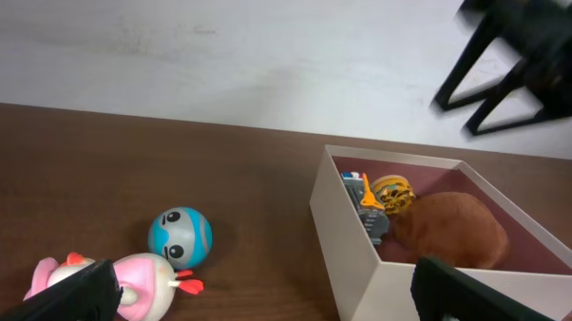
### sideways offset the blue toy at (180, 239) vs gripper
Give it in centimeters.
It comes to 7.7 centimeters left.

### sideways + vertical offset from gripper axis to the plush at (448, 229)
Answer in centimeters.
The gripper should go 18.6 centimeters right and 12.7 centimeters down.

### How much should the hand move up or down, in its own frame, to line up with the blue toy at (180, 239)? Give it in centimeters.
Shift 10.5 centimeters down.

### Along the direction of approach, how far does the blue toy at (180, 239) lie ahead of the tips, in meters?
Around 0.142 meters forward.

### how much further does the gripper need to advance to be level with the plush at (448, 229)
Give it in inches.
The plush at (448, 229) is 7.3 inches ahead.

